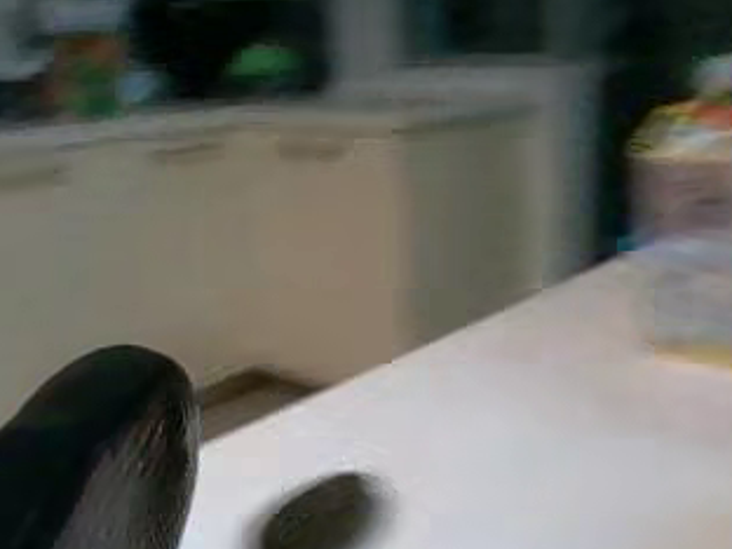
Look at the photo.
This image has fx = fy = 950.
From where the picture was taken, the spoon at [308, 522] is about 34.9 centimeters away.
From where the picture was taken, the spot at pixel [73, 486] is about 7.0 centimeters away.
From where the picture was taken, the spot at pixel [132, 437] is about 8.2 centimeters away.
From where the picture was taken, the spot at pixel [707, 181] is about 48.3 centimeters away.
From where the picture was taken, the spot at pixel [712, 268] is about 49.2 centimeters away.
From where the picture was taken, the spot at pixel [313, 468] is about 41.1 centimeters away.
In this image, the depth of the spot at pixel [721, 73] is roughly 57.0 centimeters.
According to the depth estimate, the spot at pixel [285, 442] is 44.1 centimeters from the camera.
